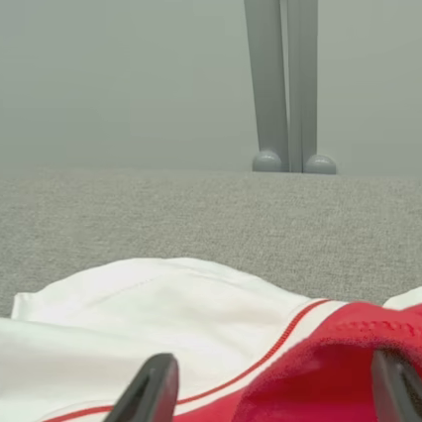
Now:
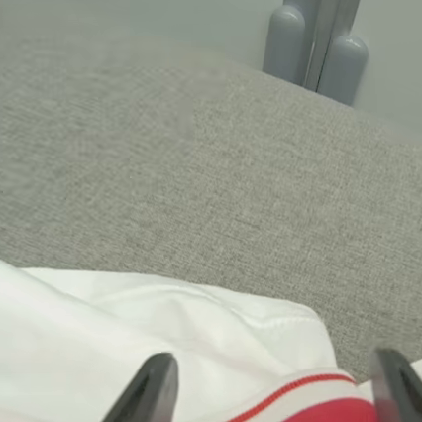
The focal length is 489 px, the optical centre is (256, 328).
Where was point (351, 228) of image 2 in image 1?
[354, 223]
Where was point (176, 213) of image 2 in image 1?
[221, 242]
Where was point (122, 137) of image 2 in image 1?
[169, 213]
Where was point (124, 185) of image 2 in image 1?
[179, 235]
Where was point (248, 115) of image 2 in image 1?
[255, 184]
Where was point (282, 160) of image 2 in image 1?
[289, 201]
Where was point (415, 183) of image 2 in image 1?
[394, 192]
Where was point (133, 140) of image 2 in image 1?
[178, 212]
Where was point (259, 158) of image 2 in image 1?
[271, 203]
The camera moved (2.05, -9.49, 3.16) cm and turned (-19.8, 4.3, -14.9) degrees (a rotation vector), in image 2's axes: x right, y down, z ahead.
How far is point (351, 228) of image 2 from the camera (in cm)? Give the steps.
In image 1: (354, 223)
Lens distortion: small
Corrected for the turn = (354, 223) rotated by (19.8, -4.3, 14.9) degrees = (377, 59)
Shift in y = 59 − 228 = -169 px
Pixels from centre = 59 − 328 = -269 px
Depth = (focal length × move down − pixels from centre × move ahead) ÷ shift = (489 × (-9.49) − (-269) × 3.16) ÷ (-169) = (-4640.61 − (-850.04)) ÷ (-169) = -3790.57 ÷ (-169) = 22.4 cm
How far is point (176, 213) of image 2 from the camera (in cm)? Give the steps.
In image 1: (221, 242)
Lens distortion: small
Corrected for the turn = (221, 242) rotated by (19.8, -4.3, 14.9) degrees = (227, 36)
Shift in y = 36 − 213 = -177 px
Pixels from centre = 36 − 328 = -292 px
Depth = (focal length × move down − pixels from centre × move ahead) ÷ shift = (489 × (-9.49) − (-292) × 3.16) ÷ (-177) = (-4640.61 − (-922.72)) ÷ (-177) = -3717.89 ÷ (-177) = 21.0 cm
